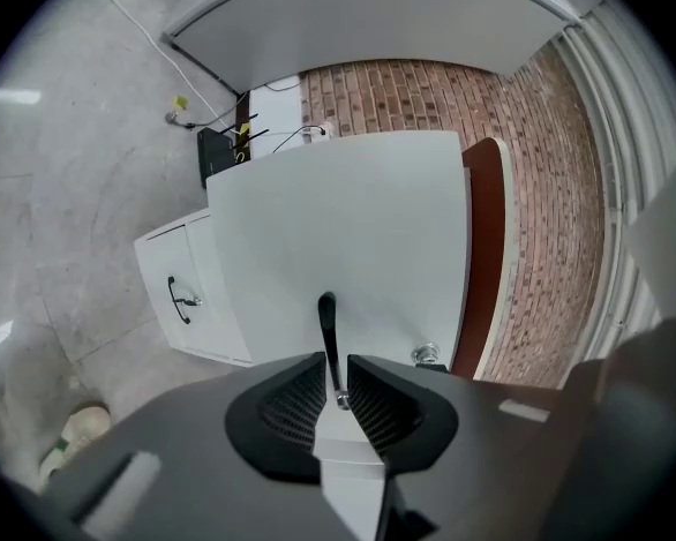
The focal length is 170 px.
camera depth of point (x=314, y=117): 0.694 m
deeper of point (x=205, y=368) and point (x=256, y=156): point (x=256, y=156)
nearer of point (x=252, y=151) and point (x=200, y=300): point (x=200, y=300)
